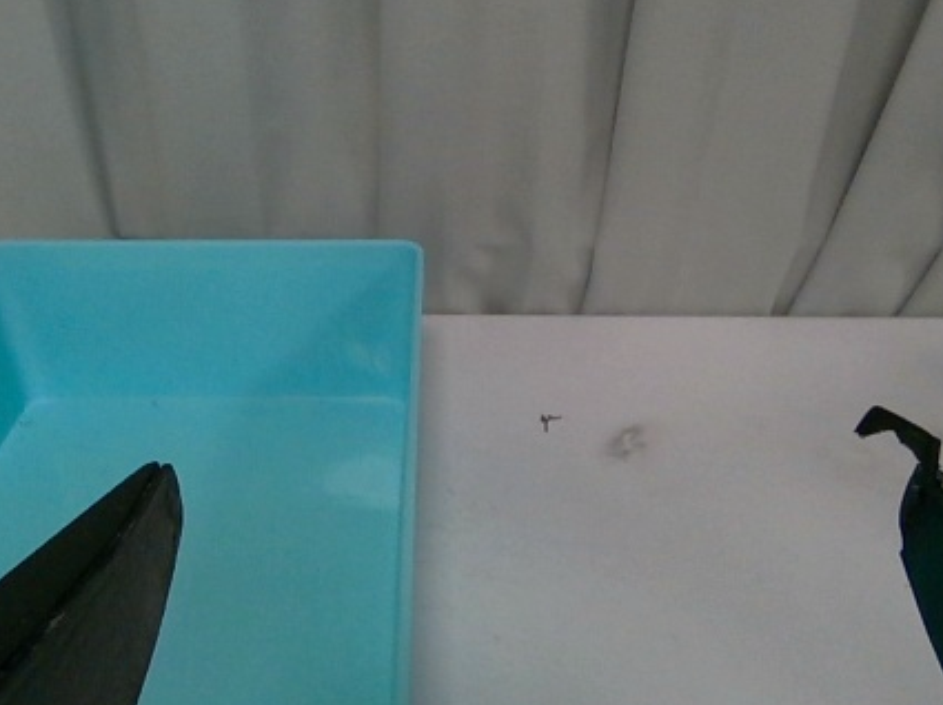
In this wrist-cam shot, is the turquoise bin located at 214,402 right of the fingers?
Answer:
no
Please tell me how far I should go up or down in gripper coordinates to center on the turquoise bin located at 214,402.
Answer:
down 25.1 centimeters
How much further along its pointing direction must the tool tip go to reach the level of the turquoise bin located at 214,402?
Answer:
33.9 centimeters
